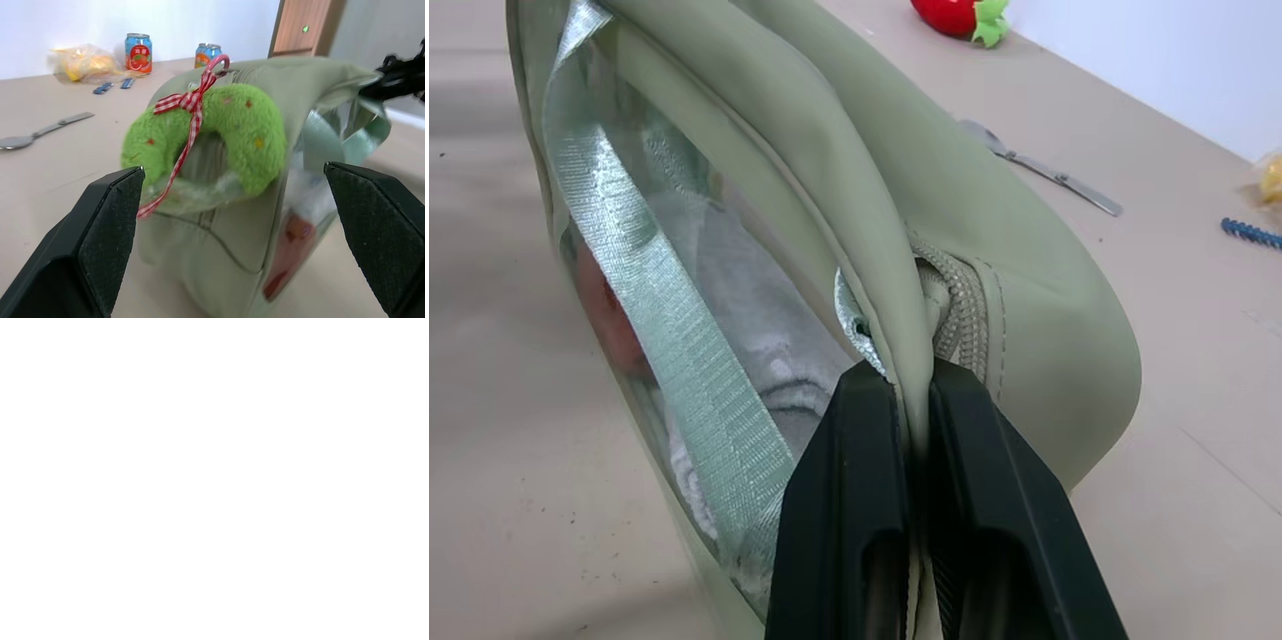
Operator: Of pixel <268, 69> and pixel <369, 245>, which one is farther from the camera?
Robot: Pixel <268, 69>.
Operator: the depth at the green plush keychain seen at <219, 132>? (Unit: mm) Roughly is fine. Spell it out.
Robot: One hundred eighteen millimetres.
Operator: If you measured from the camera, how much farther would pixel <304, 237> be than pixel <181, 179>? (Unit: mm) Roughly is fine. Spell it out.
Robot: Twenty-nine millimetres.
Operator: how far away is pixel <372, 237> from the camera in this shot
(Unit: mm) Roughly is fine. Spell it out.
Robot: Seventy-three millimetres.
